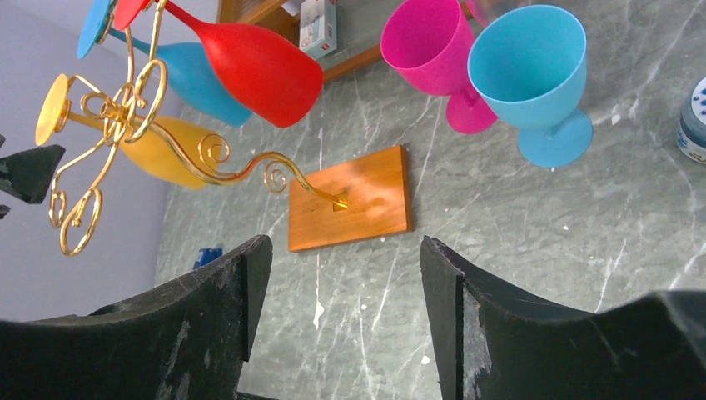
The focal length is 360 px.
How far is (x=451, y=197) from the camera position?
453mm

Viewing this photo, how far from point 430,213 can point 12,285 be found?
2.462 ft

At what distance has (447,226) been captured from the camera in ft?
1.47

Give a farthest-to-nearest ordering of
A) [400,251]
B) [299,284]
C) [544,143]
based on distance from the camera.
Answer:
1. [299,284]
2. [400,251]
3. [544,143]

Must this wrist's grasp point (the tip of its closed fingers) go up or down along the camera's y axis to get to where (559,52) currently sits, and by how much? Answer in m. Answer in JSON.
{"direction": "up", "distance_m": 0.138}

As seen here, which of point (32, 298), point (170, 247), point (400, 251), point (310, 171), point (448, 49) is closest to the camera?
point (448, 49)

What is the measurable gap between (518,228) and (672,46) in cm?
23.3

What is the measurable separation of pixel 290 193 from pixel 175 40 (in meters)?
0.50

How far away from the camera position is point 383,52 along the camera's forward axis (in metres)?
0.35

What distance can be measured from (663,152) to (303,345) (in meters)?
0.49

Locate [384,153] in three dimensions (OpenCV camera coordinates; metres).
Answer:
(0.034, -0.062, 0.503)

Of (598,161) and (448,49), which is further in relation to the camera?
(598,161)

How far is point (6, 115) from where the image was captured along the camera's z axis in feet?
2.22

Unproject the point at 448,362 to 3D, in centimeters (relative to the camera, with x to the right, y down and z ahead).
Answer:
(2.5, 4.7, 10.3)

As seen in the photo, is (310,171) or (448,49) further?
(310,171)

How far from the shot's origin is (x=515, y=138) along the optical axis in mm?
424

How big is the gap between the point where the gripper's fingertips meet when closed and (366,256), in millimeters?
362

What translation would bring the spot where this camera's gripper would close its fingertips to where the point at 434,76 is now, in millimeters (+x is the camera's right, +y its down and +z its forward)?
(76, -133, 188)

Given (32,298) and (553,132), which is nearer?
(553,132)

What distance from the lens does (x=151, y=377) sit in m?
0.06

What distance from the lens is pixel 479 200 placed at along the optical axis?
1.418 feet

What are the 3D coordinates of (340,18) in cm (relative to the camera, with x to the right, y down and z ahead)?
(-3.4, -32.6, 65.3)

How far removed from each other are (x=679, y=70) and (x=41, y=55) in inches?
41.66

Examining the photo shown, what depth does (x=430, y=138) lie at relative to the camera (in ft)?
1.61

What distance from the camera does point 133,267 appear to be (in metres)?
0.81

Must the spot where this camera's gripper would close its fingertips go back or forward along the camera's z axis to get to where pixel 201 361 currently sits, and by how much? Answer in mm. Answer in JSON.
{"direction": "back", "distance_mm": 67}

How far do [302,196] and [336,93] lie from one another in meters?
0.19
